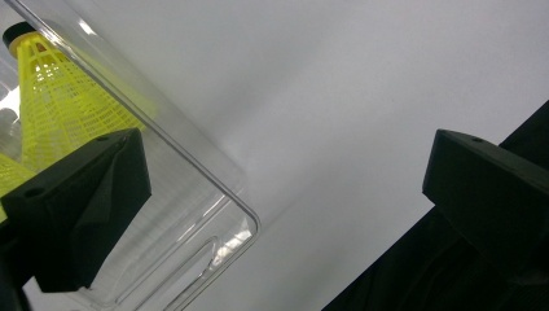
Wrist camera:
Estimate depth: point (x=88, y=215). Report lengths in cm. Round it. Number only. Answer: 6
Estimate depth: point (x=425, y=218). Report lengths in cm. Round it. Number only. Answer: 24
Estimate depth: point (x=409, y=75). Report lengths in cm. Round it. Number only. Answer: 24
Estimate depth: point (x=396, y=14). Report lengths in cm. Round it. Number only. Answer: 24
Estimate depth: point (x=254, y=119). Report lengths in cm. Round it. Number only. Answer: 20
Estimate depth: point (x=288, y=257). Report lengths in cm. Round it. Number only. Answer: 20
